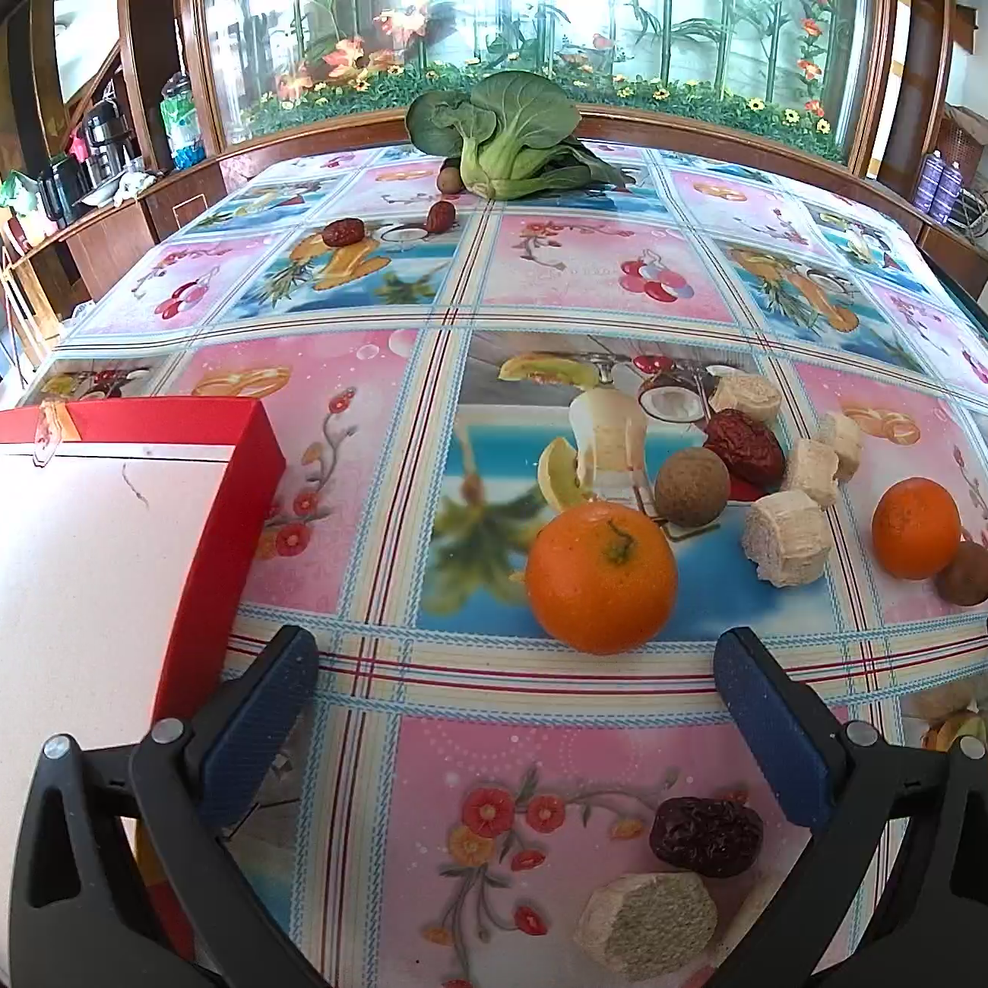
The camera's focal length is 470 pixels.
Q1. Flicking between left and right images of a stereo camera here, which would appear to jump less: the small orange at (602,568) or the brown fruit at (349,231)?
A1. The brown fruit.

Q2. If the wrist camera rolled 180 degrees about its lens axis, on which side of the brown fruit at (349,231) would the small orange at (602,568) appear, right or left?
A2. Left.

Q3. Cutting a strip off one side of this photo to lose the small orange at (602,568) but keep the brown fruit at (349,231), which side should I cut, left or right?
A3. Right.

